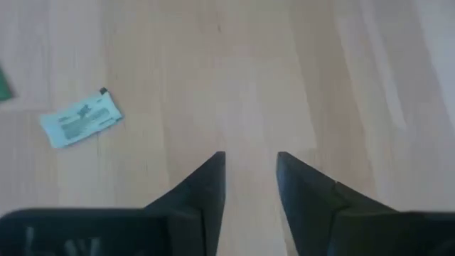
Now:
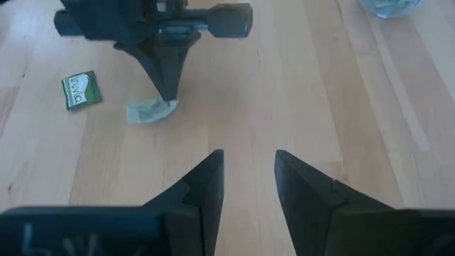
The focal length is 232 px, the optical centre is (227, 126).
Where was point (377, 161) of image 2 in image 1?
[353, 146]
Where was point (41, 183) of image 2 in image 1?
out of view
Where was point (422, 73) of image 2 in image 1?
[406, 35]
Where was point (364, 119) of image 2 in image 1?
[342, 98]
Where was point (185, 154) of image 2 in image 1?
[137, 159]
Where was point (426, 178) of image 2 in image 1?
[399, 160]
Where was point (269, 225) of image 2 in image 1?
[241, 230]
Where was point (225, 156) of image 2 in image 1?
[185, 156]
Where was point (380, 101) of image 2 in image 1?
[360, 73]
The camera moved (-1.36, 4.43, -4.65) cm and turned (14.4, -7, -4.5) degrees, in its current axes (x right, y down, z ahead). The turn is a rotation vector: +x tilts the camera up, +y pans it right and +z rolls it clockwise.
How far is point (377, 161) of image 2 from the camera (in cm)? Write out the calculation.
In image 1: (353, 146)
Lens distortion: small
Corrected for the turn = (353, 146) rotated by (-14.4, 7, 4.5) degrees = (398, 225)
Shift in y = 225 - 161 = 64 px
Pixels from centre = 225 - 126 = 99 px
Depth = (focal length · move down - pixels from centre · move ahead) / shift = (232 · 4.43 - 99 · (-4.65)) / 64 = (1027.76 - (-460.35)) / 64 = 1488.11 / 64 = 23.3 cm
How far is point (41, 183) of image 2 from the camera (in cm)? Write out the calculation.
In image 1: out of view, so can't triangulate
Depth by eye ≈ 23.3 cm
